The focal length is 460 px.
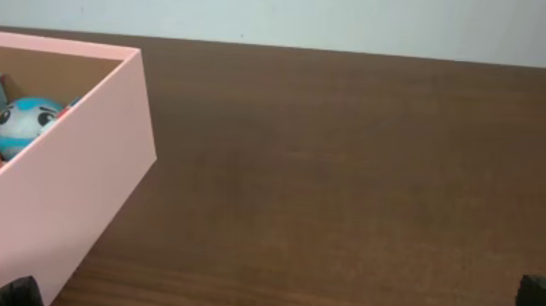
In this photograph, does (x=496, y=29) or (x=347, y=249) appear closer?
(x=347, y=249)

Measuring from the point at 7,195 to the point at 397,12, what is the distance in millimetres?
491

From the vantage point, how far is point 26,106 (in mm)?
354

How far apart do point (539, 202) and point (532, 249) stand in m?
0.058

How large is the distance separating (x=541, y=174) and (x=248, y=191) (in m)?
0.258

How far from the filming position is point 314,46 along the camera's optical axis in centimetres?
61.6

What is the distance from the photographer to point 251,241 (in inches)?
13.14

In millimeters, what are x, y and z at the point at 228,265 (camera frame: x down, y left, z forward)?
(76, 30, 316)

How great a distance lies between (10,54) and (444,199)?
372 millimetres

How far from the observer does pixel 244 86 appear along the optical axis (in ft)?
1.721

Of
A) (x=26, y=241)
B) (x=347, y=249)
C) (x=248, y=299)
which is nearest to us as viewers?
(x=26, y=241)

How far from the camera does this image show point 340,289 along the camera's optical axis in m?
0.303

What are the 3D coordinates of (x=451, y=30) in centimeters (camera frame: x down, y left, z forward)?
(-15.5, -22.5, 57.9)

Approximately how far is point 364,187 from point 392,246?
66mm

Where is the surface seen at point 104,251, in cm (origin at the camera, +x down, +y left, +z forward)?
(6.8, 11.7, 32.2)

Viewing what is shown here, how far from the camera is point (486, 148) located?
43.7 centimetres

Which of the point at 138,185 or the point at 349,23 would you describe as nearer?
the point at 138,185

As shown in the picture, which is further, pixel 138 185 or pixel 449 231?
pixel 138 185

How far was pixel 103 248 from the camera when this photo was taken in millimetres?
324

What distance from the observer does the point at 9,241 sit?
23.7 centimetres

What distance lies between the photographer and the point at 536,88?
1.781 feet

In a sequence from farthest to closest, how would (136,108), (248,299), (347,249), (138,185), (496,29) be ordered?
(496,29)
(138,185)
(136,108)
(347,249)
(248,299)

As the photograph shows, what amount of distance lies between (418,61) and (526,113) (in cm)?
15.0
